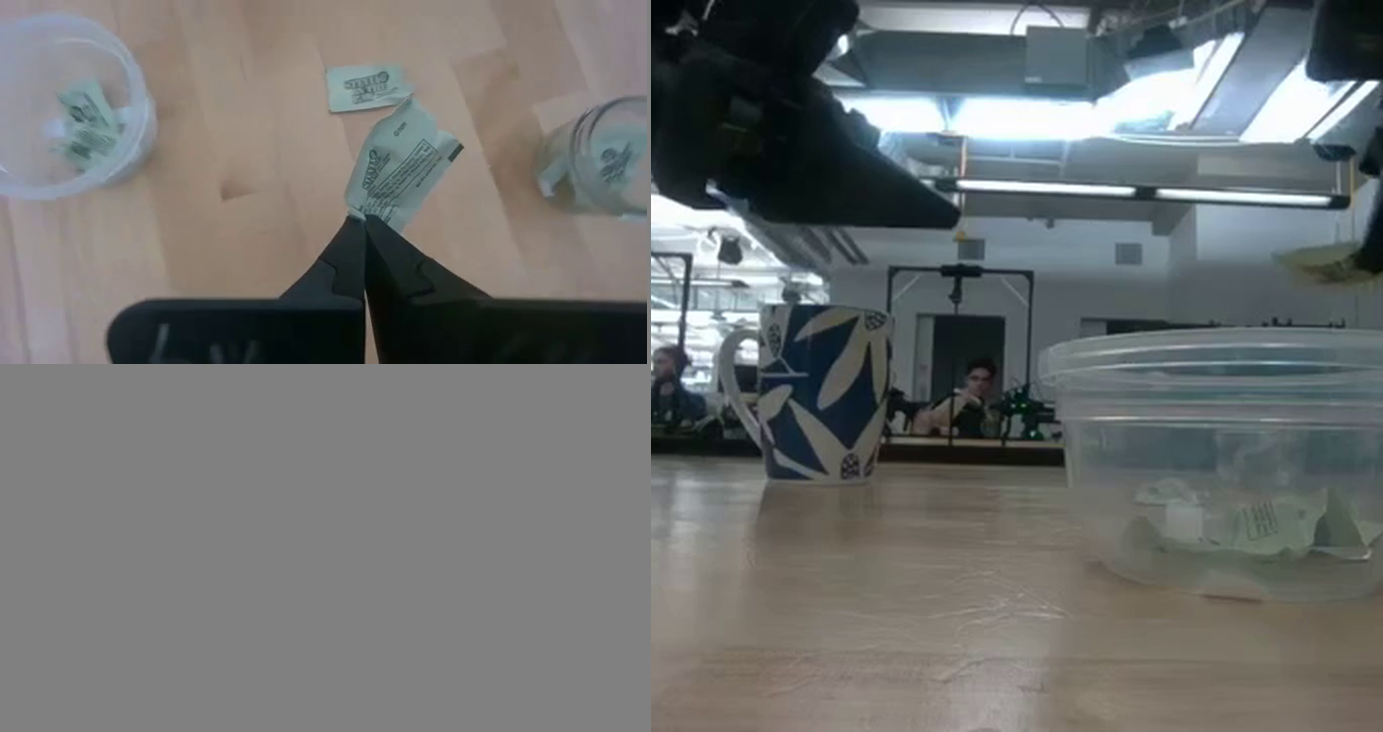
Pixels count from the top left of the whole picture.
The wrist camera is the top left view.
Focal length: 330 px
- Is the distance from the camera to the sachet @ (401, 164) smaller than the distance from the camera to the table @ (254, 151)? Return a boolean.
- true
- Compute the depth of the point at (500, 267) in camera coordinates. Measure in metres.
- 0.223 metres
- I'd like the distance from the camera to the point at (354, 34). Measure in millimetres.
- 247 millimetres
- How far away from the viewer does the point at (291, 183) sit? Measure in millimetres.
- 228 millimetres
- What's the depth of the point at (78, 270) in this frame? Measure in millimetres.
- 215 millimetres
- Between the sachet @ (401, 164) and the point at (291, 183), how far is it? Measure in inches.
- 5.1 inches
